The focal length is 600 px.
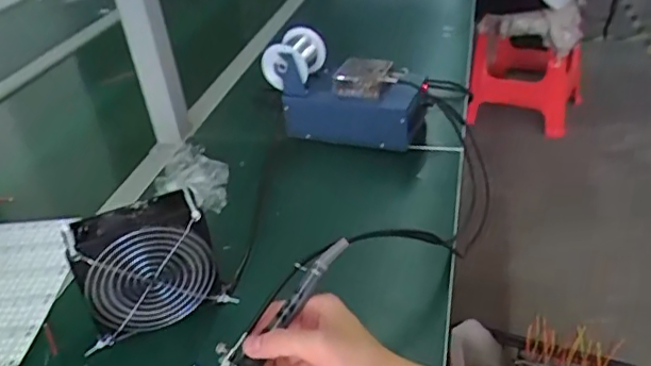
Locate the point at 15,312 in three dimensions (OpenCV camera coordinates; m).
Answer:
(-0.313, 0.130, 0.600)

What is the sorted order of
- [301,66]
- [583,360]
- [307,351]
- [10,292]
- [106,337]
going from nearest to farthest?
[307,351] < [106,337] < [10,292] < [301,66] < [583,360]

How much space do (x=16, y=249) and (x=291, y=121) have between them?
377 millimetres

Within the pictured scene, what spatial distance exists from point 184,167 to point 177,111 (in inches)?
4.80

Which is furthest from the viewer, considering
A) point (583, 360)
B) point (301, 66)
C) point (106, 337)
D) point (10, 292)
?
point (583, 360)

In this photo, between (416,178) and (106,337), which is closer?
(106,337)

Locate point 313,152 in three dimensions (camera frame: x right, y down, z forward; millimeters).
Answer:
(-17, -43, 844)

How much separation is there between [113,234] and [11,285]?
217mm

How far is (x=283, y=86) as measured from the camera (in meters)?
0.80

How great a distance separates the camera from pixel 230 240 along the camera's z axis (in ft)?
2.17

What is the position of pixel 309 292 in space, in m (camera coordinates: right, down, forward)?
(-0.013, 0.088, 0.481)

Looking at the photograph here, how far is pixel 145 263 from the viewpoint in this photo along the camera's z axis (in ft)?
1.74

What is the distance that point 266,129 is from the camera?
0.85m

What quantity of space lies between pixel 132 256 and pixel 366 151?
385 millimetres

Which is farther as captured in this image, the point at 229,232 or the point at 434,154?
the point at 434,154

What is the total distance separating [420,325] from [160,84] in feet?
1.54

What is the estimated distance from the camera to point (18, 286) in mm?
637

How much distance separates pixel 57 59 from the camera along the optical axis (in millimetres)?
1284

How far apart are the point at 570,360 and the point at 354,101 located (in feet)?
2.79

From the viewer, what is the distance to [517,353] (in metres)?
1.32

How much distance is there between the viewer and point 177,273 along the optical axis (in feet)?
1.79

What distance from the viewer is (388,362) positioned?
1.459 ft

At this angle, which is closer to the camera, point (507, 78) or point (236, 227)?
point (236, 227)
